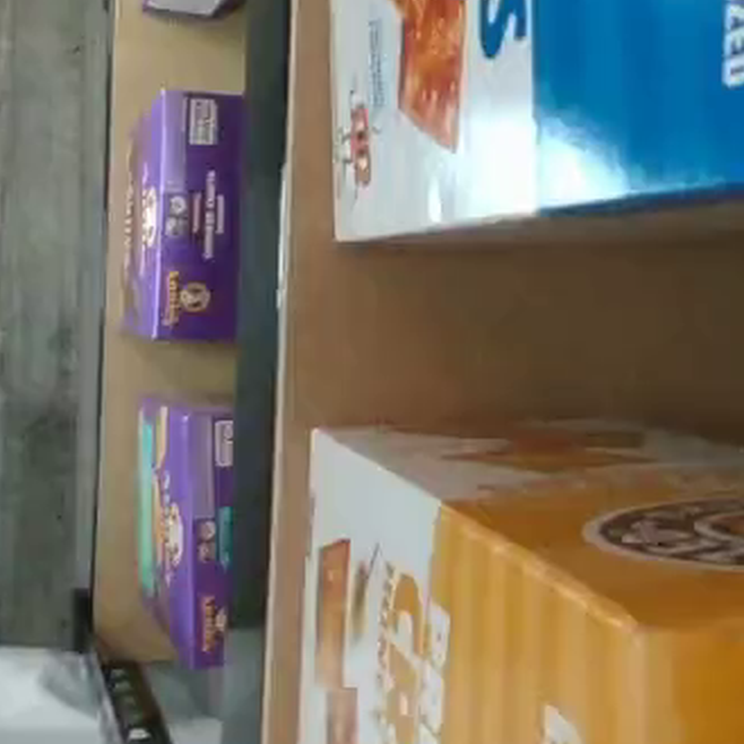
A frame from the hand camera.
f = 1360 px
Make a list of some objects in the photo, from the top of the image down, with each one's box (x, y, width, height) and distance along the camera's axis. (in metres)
1. purple snack box: [122, 90, 120, 251]; 0.750 m
2. purple snack box: [138, 396, 95, 273]; 0.759 m

